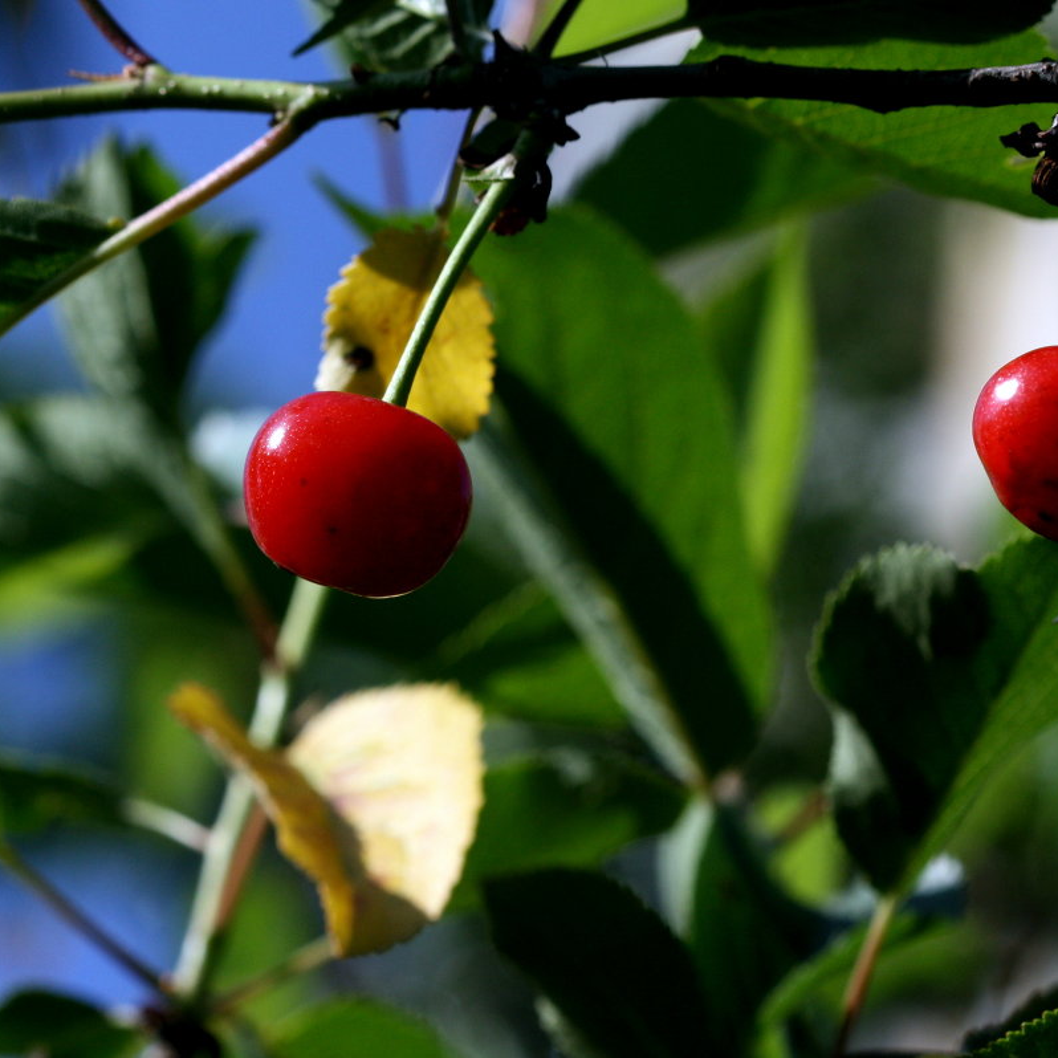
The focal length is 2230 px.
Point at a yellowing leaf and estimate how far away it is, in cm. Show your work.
Location: (363, 805)
Edges: (188, 684), (456, 878)
Apparent size = sqrt((456 - 188)**2 + (878 - 684)**2) = 331 px
True size ~ 3.0 cm
Depth = focal length * true size / apparent size = 2230 * 3.0 / 331 = 20.2 cm
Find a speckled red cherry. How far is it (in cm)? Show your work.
Location: (355, 493)
Edges: (248, 459), (463, 527)
Apparent size = sqrt((463 - 248)**2 + (527 - 459)**2) = 225 px
True size ~ 1.6 cm
Depth = focal length * true size / apparent size = 2230 * 1.6 / 225 = 15.9 cm
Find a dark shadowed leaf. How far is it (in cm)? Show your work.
Location: (627, 485)
Edges: (546, 223), (719, 766)
Apparent size = sqrt((719 - 546)**2 + (766 - 223)**2) = 570 px
True size ~ 5.7 cm
Depth = focal length * true size / apparent size = 2230 * 5.7 / 570 = 22.3 cm
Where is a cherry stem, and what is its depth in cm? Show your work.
Location: (444, 289)
Edges: (387, 401), (500, 180)
Apparent size = sqrt((500 - 387)**2 + (401 - 180)**2) = 248 px
True size ~ 1.8 cm
Depth = focal length * true size / apparent size = 2230 * 1.8 / 248 = 16.2 cm
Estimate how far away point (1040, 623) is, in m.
0.18
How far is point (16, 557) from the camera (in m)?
0.31
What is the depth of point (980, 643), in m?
0.18
